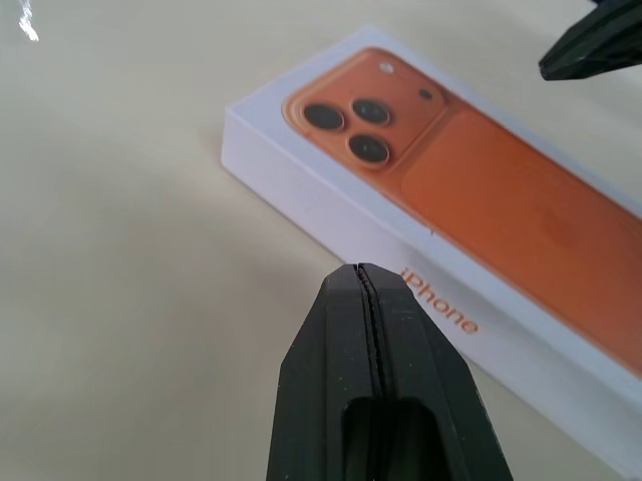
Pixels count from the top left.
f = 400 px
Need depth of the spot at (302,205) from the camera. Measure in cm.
around 13.4 cm
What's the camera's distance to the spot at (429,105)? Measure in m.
around 0.156 m
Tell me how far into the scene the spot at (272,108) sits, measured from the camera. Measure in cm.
around 13.2 cm
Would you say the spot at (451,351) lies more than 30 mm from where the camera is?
yes
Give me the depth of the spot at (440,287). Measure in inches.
around 4.7 in
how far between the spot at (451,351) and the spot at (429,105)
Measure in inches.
around 4.6 in
